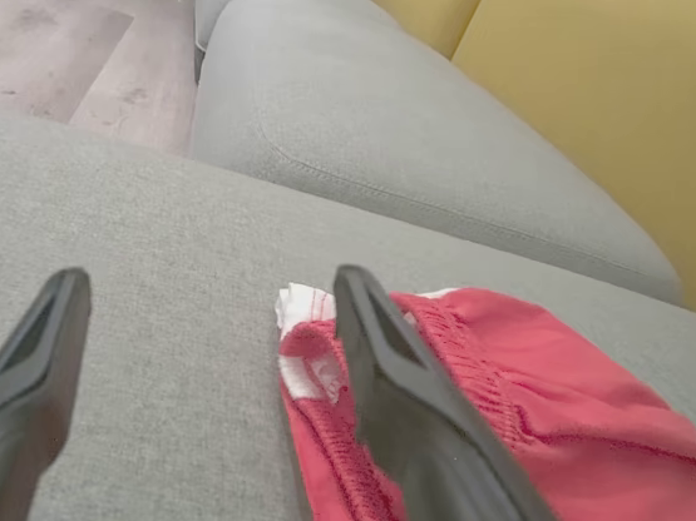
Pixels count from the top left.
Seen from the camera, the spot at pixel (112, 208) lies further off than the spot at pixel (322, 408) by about 0.078 m.
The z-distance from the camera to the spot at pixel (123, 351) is 0.225 m.
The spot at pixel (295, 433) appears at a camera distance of 0.218 m.
